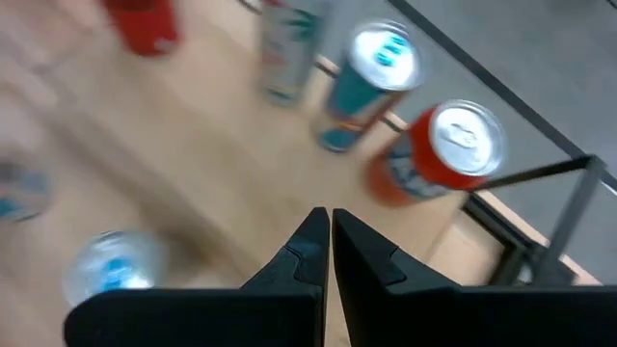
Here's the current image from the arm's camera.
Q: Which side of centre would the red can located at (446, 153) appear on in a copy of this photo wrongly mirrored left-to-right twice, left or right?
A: Right
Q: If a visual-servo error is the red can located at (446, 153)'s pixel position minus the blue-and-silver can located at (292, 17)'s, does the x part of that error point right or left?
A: Right
